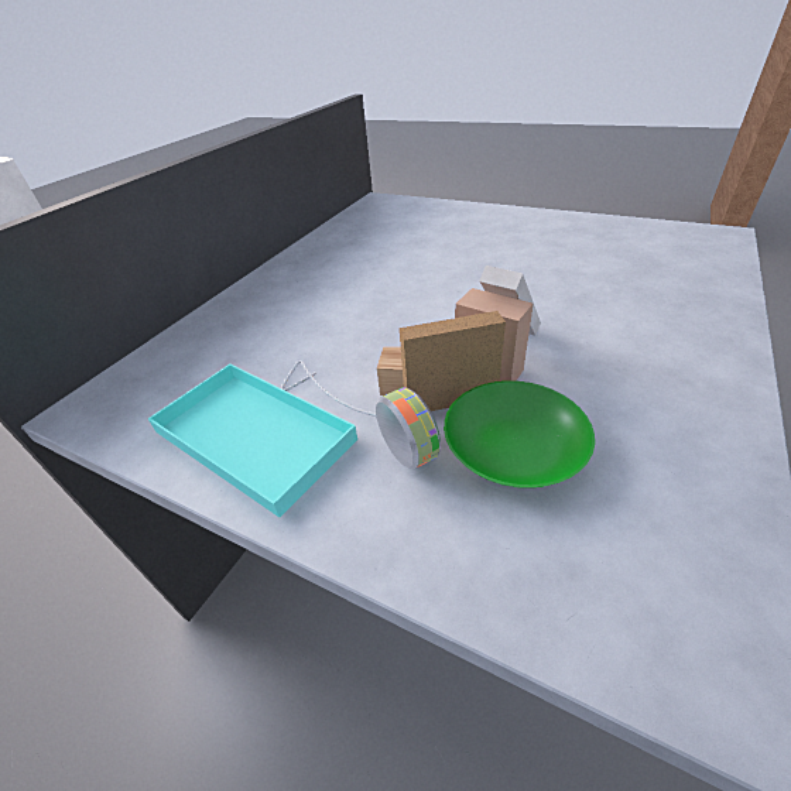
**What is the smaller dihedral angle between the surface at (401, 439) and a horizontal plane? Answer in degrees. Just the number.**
89

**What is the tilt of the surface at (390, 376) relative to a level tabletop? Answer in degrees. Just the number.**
89

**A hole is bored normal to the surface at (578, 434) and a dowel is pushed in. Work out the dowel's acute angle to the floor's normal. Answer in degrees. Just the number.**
45

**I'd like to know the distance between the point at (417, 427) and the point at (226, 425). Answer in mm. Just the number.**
267

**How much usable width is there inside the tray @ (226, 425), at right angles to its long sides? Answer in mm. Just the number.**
124

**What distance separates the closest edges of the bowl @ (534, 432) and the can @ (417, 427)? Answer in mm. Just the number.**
10

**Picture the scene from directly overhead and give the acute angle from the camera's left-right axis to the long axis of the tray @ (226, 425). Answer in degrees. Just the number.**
36

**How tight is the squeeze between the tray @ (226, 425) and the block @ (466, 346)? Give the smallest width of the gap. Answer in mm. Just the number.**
72

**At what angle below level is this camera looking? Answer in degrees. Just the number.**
42

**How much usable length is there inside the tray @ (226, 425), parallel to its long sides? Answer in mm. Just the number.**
225

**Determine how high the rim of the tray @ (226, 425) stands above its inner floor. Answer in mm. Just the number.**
22

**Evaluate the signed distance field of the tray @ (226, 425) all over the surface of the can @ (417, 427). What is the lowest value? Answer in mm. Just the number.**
28

